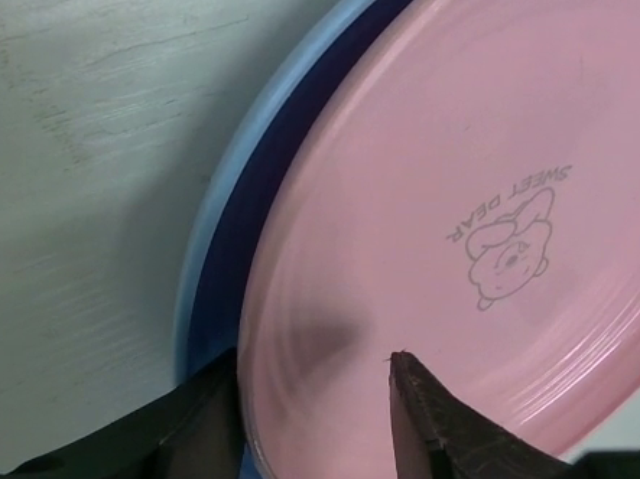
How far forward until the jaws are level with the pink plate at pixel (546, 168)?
Approximately 61mm.
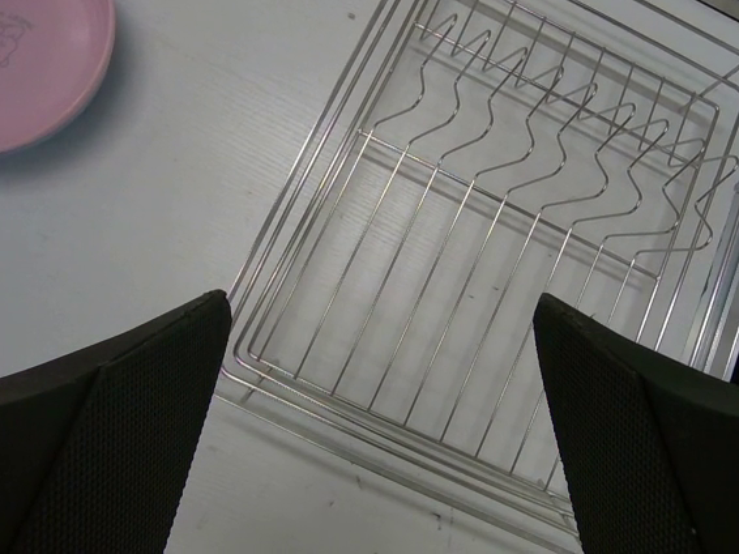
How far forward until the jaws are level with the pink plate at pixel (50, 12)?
Approximately 332mm.
